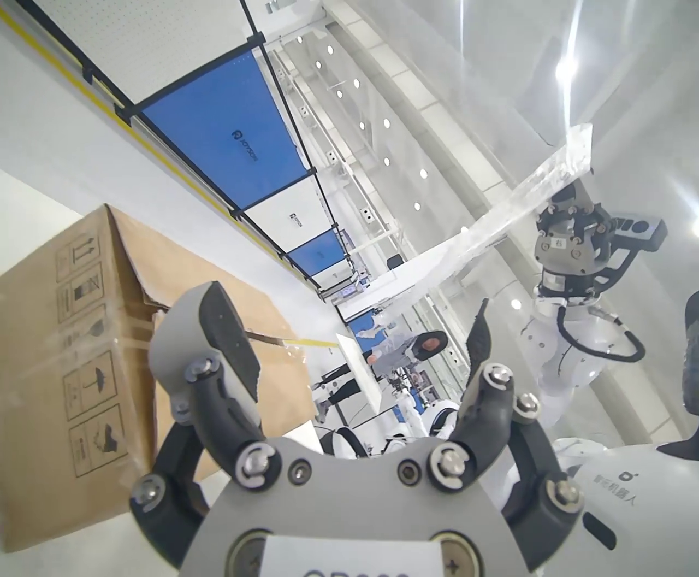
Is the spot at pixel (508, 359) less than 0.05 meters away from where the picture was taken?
Nope.
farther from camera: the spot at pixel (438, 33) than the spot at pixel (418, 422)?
Yep.
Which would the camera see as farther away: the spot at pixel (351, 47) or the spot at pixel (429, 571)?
spot at pixel (351, 47)
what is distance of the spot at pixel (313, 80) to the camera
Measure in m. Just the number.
7.14
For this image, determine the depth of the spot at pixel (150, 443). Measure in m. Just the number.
0.16
